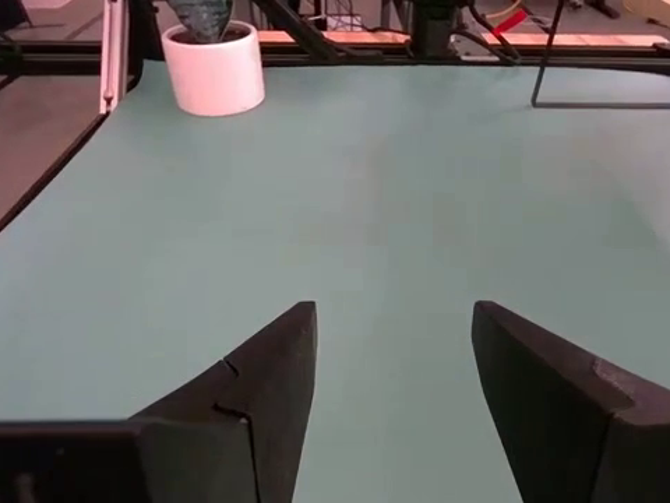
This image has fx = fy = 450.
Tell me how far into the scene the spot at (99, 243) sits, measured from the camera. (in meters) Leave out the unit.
0.342
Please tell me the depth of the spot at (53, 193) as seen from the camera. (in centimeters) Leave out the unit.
38.9
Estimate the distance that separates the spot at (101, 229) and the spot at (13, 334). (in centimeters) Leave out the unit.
10.0
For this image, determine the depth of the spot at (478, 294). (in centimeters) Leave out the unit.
29.4
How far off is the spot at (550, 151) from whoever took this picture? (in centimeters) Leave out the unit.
42.6
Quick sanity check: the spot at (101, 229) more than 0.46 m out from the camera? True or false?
False
